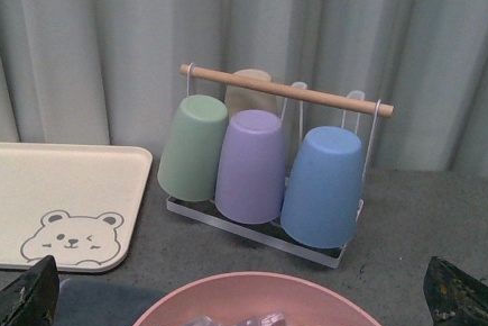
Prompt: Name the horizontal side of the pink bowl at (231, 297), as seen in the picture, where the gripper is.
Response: Left.

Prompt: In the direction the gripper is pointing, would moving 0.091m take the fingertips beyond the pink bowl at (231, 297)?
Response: Nope.

